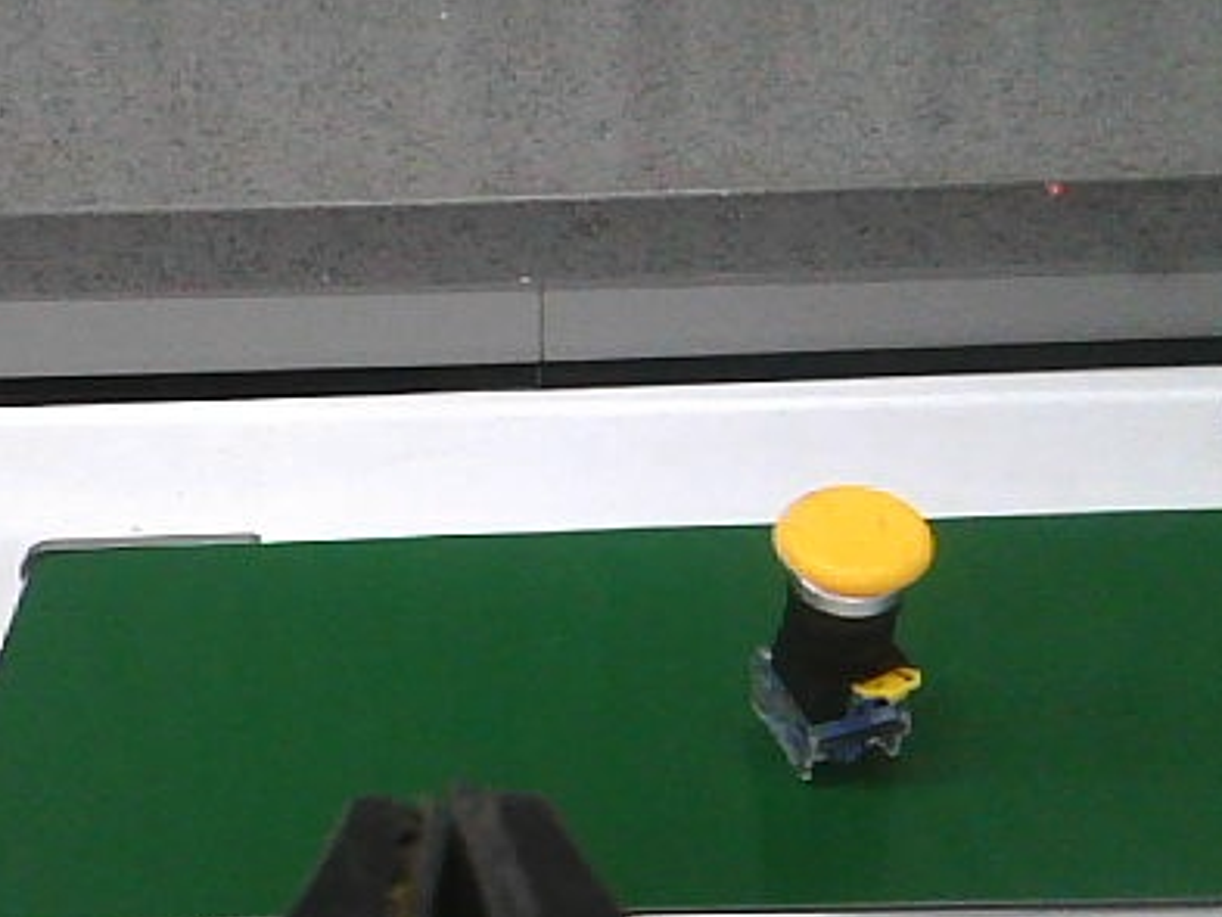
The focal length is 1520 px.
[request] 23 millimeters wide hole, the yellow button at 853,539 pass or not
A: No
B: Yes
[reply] A
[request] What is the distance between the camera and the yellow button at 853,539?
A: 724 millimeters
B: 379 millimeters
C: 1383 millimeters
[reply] B
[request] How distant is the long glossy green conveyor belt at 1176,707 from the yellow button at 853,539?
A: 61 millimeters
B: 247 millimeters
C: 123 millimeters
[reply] C
